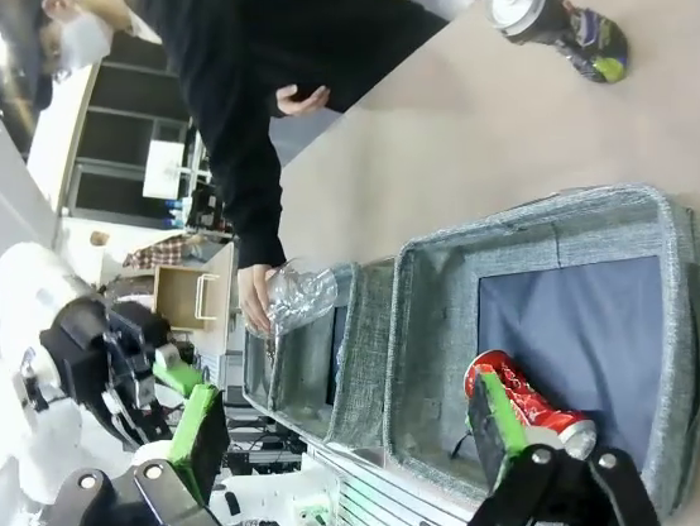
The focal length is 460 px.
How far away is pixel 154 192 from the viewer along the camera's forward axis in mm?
5005

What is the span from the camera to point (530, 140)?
41.9cm

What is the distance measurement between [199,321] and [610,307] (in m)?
2.568

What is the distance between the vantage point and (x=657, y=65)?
0.938 feet

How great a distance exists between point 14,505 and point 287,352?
4.266 m

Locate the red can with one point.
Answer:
(523, 402)

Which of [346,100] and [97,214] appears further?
[97,214]

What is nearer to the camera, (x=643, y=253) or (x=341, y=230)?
(x=643, y=253)

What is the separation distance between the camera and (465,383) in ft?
1.330

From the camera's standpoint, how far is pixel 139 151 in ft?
17.654

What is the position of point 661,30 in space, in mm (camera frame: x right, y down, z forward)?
(255, -188, 278)

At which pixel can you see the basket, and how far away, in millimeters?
(677, 335), 199 millimeters

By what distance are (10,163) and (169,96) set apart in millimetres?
2664

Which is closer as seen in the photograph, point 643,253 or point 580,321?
point 643,253

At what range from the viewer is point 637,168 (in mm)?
308

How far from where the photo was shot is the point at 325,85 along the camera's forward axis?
782mm

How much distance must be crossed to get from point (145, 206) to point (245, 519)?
520.9 centimetres

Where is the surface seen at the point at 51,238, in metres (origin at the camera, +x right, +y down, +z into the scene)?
(-3.693, -0.313, 4.844)

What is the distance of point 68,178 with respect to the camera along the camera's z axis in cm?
504.5

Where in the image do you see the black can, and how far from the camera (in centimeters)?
(549, 12), 26.0 centimeters
